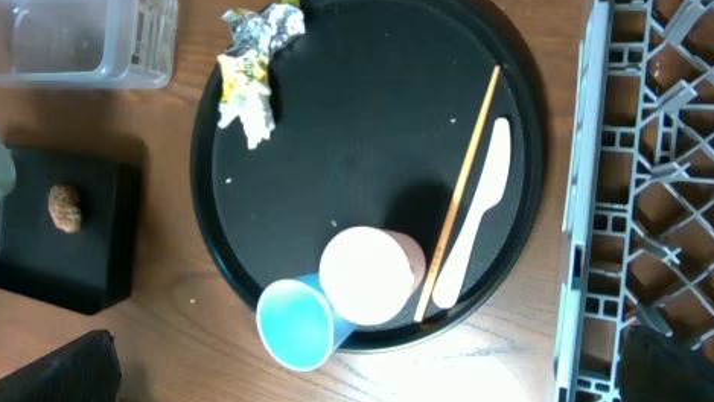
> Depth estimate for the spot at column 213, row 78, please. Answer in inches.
20.8 inches
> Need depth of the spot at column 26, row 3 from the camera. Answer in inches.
25.7 inches
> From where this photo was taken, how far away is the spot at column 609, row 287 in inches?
15.5 inches
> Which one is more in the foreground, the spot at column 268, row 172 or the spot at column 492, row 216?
the spot at column 492, row 216
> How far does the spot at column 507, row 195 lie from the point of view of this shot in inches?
16.7 inches
